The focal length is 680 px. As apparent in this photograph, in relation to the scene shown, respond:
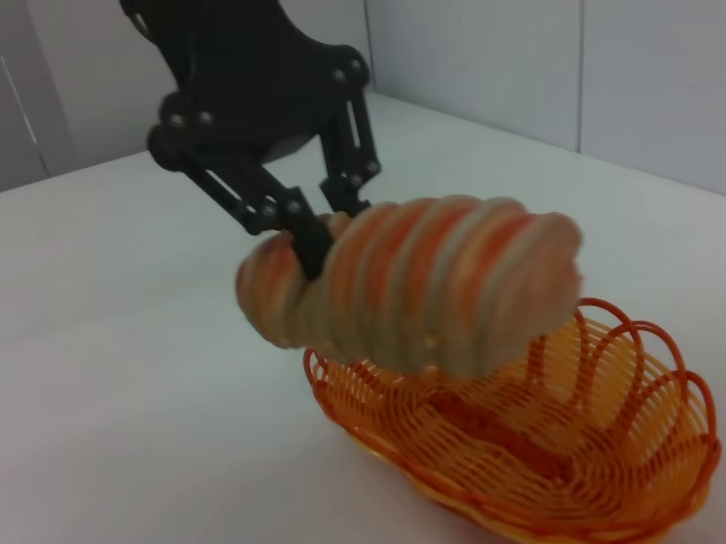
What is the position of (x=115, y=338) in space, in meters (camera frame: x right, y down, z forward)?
(-0.170, 0.043, 0.460)

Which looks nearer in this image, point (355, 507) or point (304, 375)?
point (355, 507)

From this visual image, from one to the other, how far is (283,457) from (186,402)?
0.262 feet

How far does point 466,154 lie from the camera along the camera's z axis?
68.8 centimetres

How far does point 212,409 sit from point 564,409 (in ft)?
0.612

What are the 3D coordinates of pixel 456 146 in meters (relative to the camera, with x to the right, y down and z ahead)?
(0.089, -0.132, 0.714)

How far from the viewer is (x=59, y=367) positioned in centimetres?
43.7

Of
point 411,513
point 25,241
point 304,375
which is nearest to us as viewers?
point 411,513

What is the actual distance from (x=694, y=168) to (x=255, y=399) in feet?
1.278

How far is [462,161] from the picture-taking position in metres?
0.673

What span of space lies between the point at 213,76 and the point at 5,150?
0.768 m

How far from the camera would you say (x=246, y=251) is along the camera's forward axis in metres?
0.554

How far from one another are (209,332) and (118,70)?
19.71 inches

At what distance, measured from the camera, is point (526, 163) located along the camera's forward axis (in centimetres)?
64.5

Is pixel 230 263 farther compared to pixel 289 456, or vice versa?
pixel 230 263

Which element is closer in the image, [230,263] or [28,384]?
[28,384]

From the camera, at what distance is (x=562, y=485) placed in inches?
11.18

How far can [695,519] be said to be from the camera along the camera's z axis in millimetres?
278

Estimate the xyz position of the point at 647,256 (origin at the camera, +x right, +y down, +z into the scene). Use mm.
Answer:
(186, -11, 465)

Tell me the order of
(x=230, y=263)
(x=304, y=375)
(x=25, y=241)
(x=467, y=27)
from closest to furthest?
(x=304, y=375) → (x=230, y=263) → (x=25, y=241) → (x=467, y=27)

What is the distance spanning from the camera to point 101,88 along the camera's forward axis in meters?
0.819

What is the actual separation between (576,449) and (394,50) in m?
0.694

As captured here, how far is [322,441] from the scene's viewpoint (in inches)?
13.58
